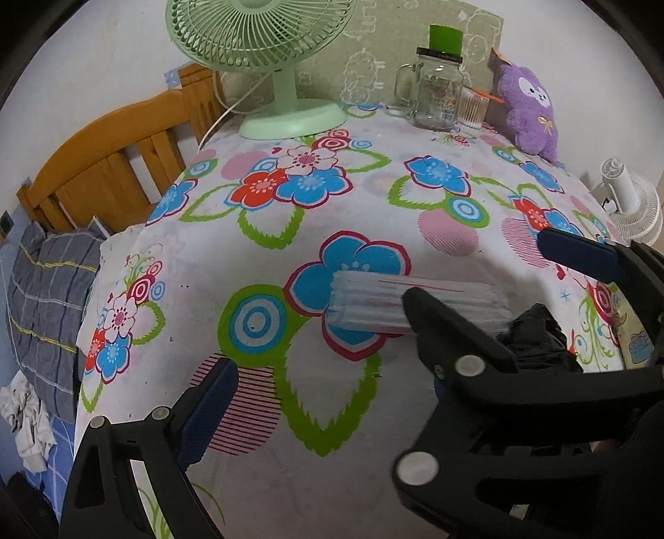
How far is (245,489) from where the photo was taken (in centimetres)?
9.4

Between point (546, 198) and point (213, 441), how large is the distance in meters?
0.419

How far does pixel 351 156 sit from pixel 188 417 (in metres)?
0.283

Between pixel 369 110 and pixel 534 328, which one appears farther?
pixel 369 110

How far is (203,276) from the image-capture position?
0.169m

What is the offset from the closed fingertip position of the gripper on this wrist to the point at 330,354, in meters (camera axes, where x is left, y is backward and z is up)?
(0.002, -0.007, -0.001)

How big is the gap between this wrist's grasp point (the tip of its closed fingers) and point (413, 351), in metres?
0.045

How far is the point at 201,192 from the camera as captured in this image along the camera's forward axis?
0.235 metres

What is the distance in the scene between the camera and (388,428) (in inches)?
4.46

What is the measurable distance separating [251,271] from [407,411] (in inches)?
5.21

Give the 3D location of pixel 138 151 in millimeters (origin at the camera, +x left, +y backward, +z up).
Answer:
(466, -403, 328)

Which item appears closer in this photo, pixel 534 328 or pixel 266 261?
pixel 534 328

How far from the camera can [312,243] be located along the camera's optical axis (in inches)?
7.26

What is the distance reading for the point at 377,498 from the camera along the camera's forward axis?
0.092 metres

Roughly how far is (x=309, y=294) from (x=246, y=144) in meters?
0.273

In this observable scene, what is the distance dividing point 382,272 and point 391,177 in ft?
0.412

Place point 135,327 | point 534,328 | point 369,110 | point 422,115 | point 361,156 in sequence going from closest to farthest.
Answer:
point 534,328 → point 135,327 → point 361,156 → point 422,115 → point 369,110

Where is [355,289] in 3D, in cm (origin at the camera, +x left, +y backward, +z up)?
(-1.1, -13.4, 0.0)

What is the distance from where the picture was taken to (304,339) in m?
0.142

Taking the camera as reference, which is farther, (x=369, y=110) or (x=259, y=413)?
(x=369, y=110)

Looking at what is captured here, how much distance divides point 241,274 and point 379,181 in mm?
156

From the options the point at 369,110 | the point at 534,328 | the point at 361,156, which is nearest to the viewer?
the point at 534,328

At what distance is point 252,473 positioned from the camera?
3.93 inches

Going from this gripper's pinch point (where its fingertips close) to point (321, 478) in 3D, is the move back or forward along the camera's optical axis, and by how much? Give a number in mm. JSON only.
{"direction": "back", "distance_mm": 31}

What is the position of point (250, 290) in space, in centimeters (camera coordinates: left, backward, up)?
(5.5, -16.2, 0.0)

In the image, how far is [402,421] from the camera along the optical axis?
0.377 ft

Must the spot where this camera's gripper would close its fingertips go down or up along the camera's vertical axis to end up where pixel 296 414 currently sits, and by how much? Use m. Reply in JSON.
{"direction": "down", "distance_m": 0.029}
